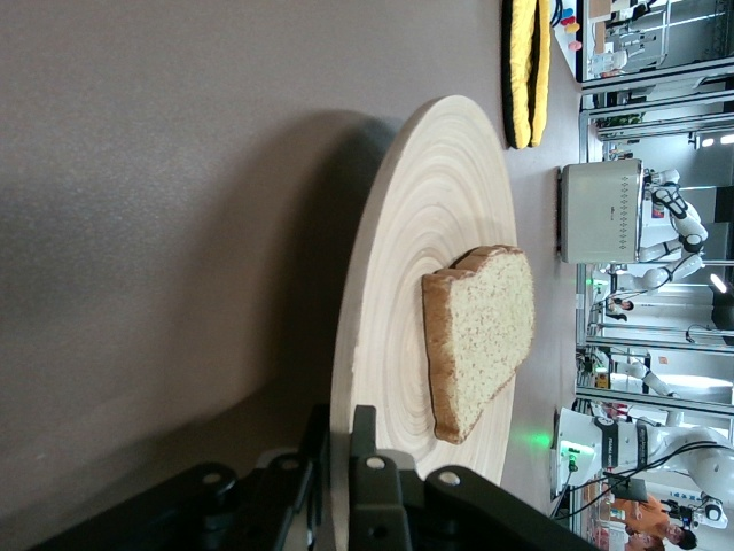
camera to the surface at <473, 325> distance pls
0.296 m
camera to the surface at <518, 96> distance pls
0.540 m
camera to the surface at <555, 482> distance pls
1.141 m
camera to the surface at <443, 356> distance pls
0.277 m
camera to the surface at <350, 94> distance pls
0.232 m
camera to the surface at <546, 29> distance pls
0.631 m
